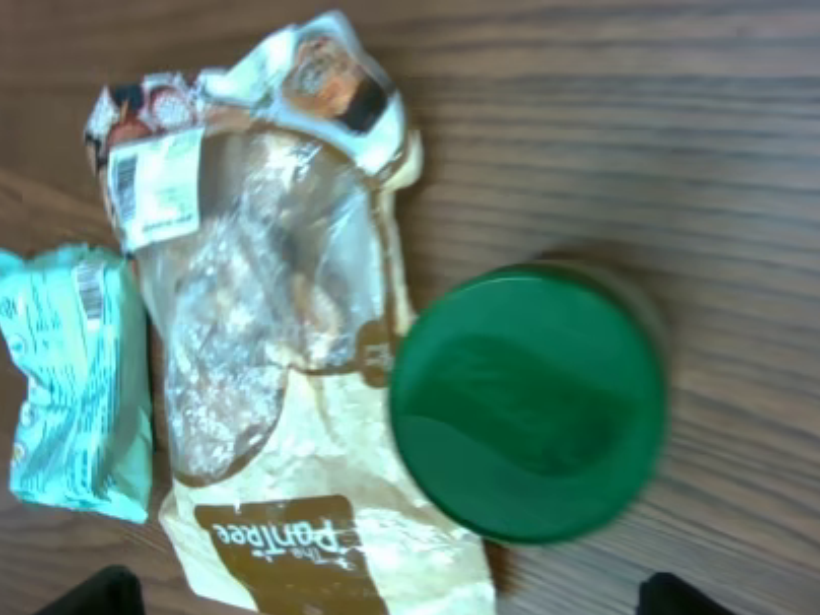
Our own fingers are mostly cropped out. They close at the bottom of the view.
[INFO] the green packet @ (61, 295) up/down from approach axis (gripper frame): down: 0.8 in
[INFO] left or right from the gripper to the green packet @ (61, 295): left
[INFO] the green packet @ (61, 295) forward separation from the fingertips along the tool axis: 7.7 in
